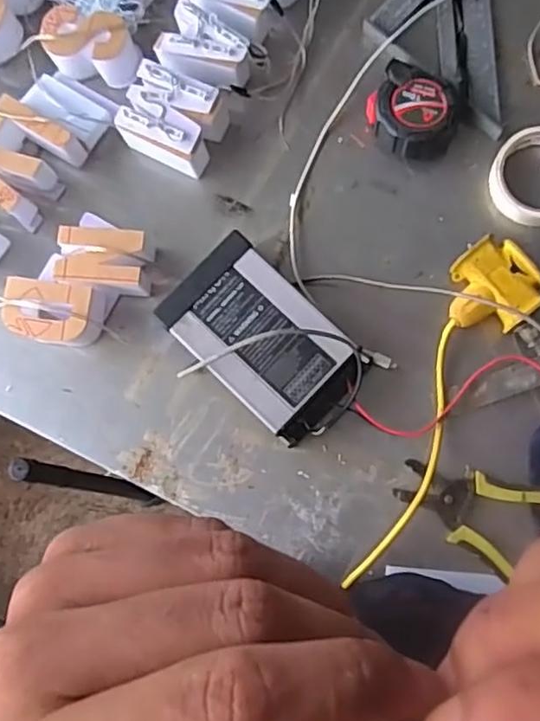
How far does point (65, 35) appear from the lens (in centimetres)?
67.5

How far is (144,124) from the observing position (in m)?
0.645

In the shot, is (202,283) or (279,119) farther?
(279,119)

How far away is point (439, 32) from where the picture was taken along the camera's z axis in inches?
26.31

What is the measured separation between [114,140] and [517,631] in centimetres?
66.5

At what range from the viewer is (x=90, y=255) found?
634mm

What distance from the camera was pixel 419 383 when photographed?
61.8 cm

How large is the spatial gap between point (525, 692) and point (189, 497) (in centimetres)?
53.8

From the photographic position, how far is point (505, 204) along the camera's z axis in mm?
636

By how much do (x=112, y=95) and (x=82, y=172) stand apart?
9.0 cm

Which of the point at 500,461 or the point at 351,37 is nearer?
the point at 500,461

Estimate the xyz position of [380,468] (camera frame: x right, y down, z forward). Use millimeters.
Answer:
(104, 102, 614)

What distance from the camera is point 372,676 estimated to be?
0.121 metres

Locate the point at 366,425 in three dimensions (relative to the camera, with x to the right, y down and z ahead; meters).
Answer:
(0.092, 0.062, 0.620)

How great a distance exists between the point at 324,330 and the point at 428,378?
0.366 feet

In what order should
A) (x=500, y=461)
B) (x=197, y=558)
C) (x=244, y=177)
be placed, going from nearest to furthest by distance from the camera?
(x=197, y=558)
(x=500, y=461)
(x=244, y=177)

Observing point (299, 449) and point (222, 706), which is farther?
point (299, 449)

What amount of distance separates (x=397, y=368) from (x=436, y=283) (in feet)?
0.298

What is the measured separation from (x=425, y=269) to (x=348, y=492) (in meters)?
0.227

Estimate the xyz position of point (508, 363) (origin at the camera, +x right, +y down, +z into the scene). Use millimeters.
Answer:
(221, 3, 603)

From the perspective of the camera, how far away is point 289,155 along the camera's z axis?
26.65 inches

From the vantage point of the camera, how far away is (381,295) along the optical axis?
0.645 metres

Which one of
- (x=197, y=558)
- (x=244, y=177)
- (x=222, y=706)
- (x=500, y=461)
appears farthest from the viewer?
(x=244, y=177)
